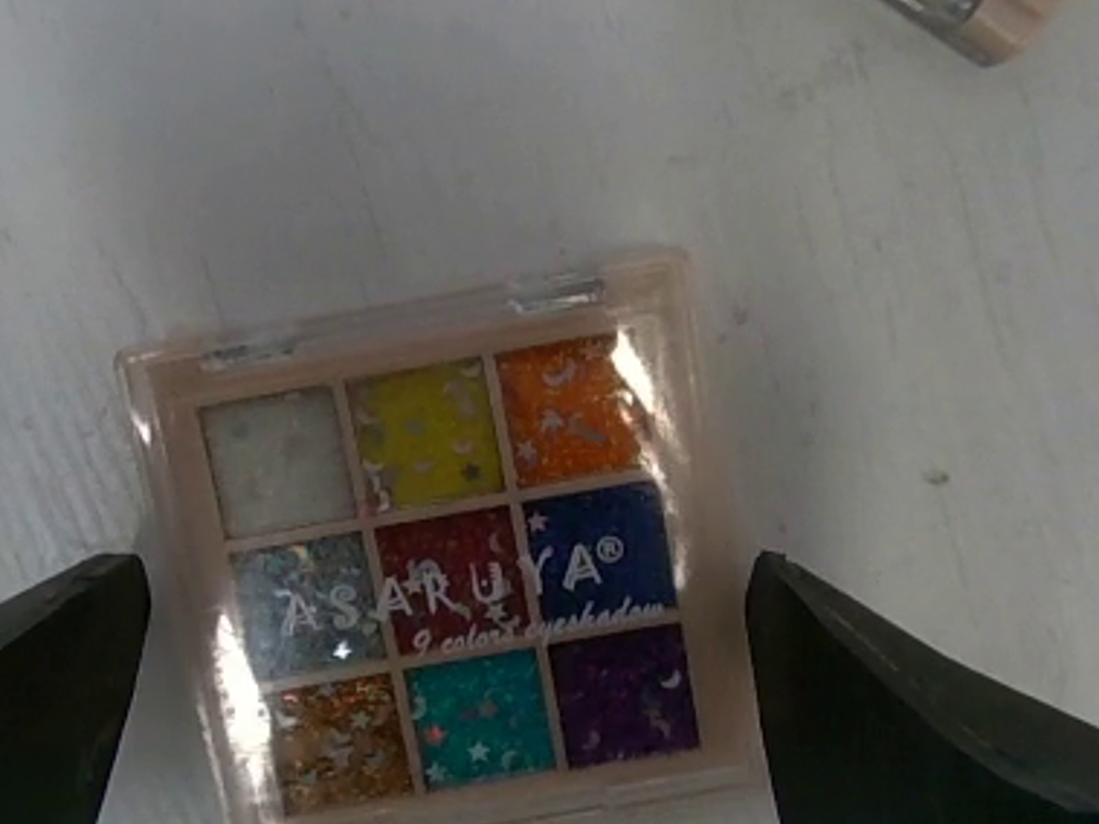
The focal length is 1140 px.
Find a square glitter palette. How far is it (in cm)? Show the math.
Location: (442, 512)
Edges: (184, 617), (720, 516)
Apparent size = √((720 − 184)² + (617 − 516)²) = 545 px
Real size ≈ 7.3 cm
Depth = focal length × real size ÷ apparent size = 1140 × 7.3 ÷ 545 = 15.3 cm
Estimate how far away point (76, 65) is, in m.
0.142
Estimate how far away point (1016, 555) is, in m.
0.152
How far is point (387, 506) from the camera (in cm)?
14.6
